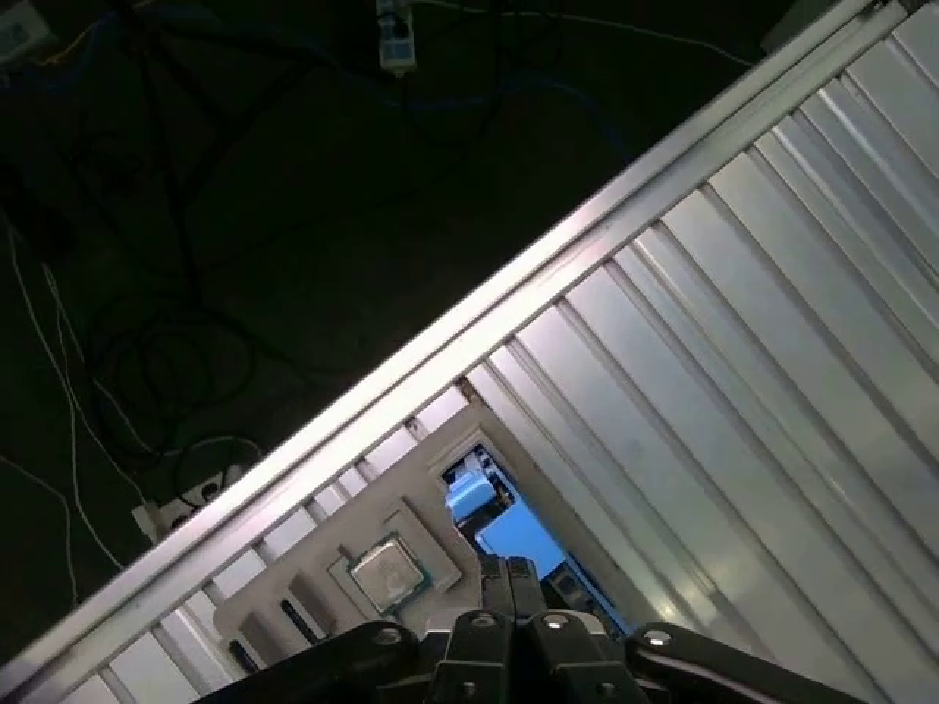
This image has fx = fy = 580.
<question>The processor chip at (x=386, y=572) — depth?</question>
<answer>333 millimeters</answer>
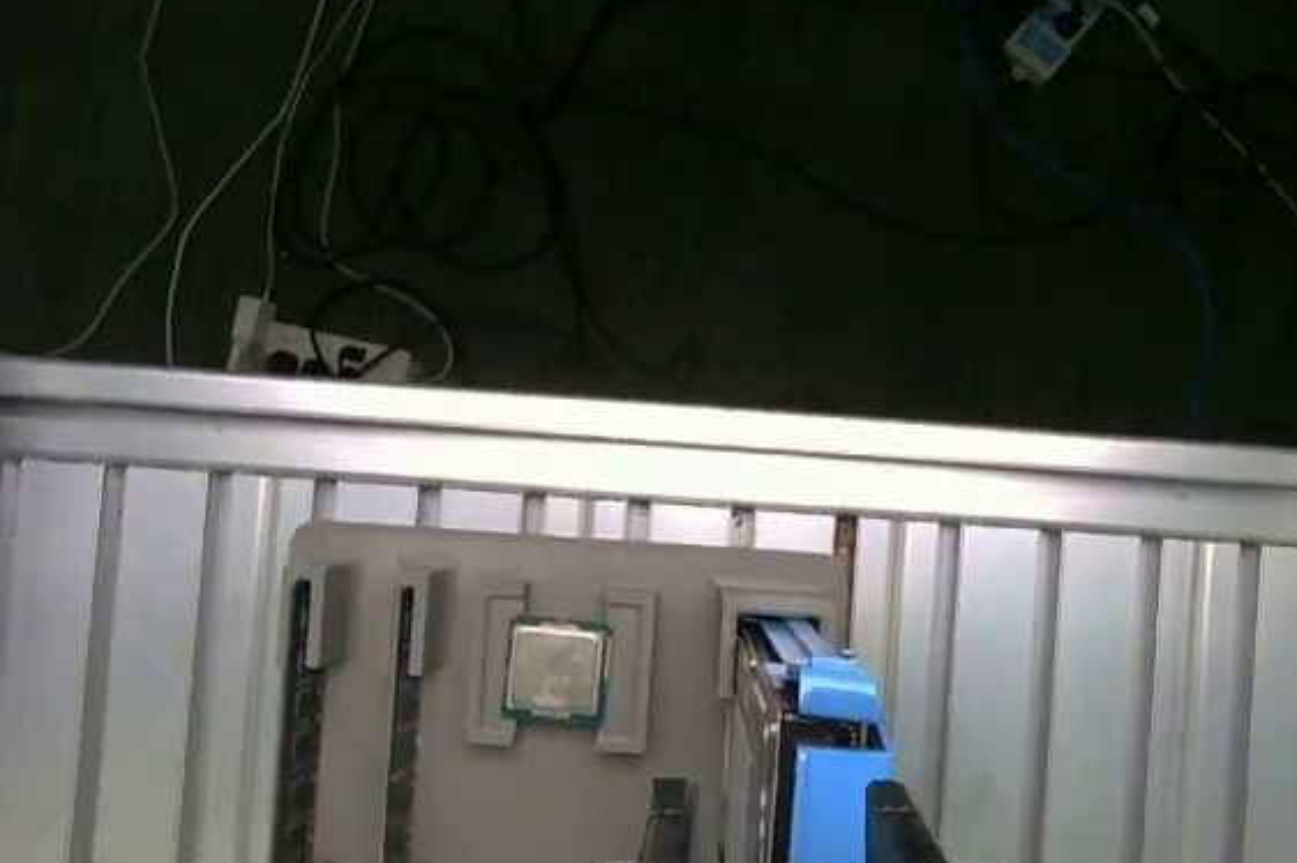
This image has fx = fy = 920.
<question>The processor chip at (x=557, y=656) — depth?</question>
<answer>324 millimeters</answer>
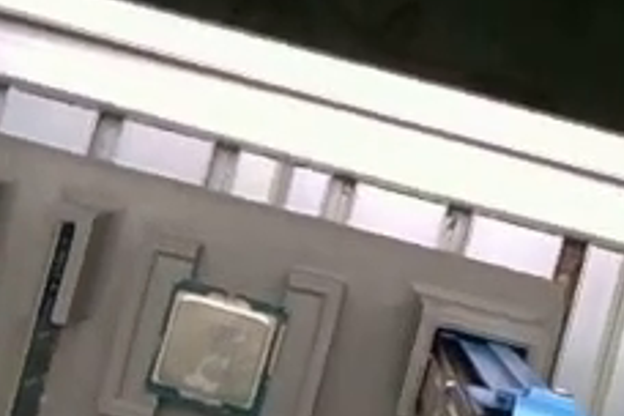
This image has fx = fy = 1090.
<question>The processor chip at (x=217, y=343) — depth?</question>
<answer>335 millimeters</answer>
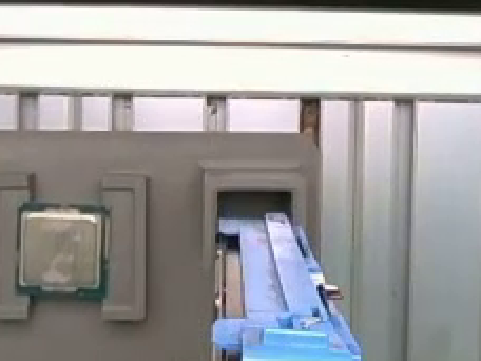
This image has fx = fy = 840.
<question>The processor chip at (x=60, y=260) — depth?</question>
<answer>332 millimeters</answer>
